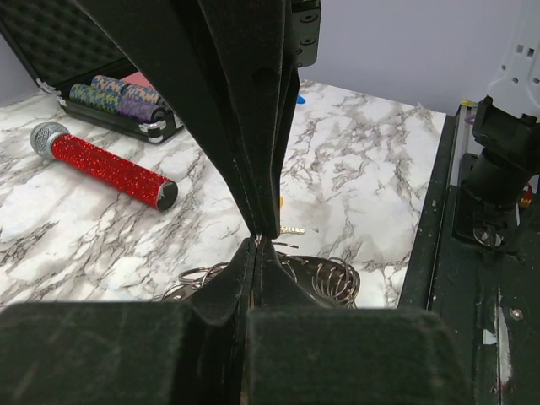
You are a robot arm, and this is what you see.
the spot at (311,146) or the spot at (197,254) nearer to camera the spot at (197,254)
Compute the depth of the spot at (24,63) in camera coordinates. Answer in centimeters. about 51.7 cm
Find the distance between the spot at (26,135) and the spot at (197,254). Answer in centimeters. about 37.6 cm
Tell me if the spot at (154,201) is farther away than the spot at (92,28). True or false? false
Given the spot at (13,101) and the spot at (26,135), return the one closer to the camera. the spot at (26,135)
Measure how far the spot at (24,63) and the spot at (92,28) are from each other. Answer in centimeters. about 14.7 cm
